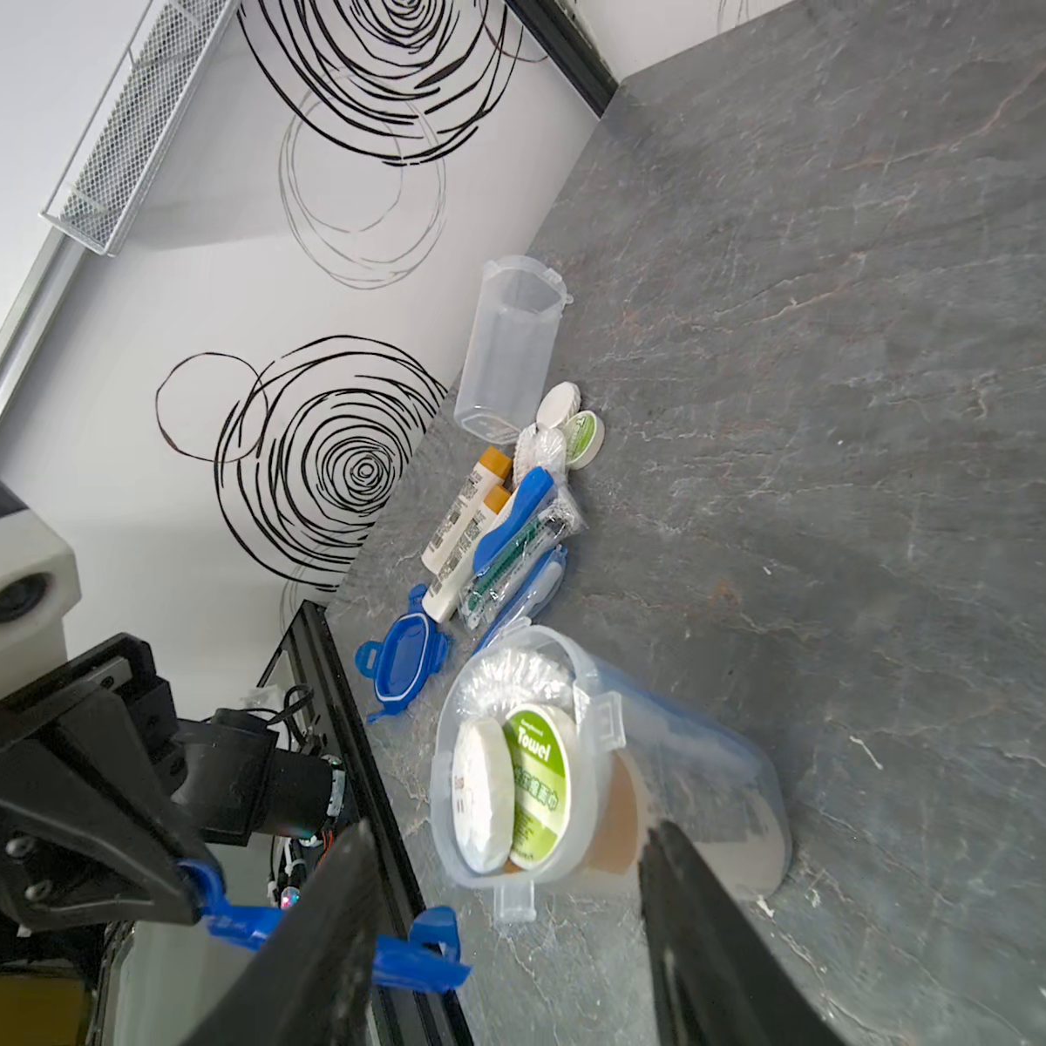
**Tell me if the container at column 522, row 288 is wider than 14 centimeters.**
No.

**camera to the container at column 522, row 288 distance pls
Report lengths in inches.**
Around 20.9 inches.

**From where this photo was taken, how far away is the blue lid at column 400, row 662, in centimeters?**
I'd estimate 54.0 centimeters.

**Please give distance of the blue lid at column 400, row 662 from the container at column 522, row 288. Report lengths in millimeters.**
Approximately 338 millimeters.

